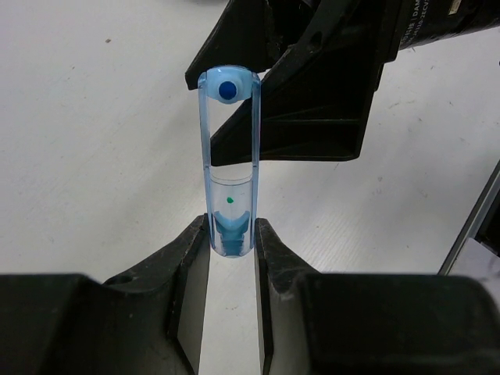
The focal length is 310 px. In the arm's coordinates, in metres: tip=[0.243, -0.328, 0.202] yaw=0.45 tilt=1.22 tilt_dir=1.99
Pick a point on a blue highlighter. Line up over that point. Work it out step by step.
Blue highlighter: pixel (231, 185)
Where the gripper would land: (233, 224)
Offset right in the image ≈ -0.002 m
Offset up in the image ≈ 0.012 m
Image right, in the arm's axes = (cos(yaw), sin(yaw)) = (cos(0.45), sin(0.45)) = (0.900, 0.435)
Image up, in the arm's axes = (-sin(yaw), cos(yaw)) = (-0.435, 0.900)
Move = offset right × image right + offset up × image up = -0.002 × (0.900, 0.435) + 0.012 × (-0.435, 0.900) = (-0.007, 0.010) m
Goal = tip + move = (0.243, -0.328) + (-0.007, 0.010) = (0.236, -0.318) m
Distance to move = √((-0.007)² + 0.010²) = 0.012 m
Lined up before the move (within 0.02 m)? 0.012 < 0.02, so yes
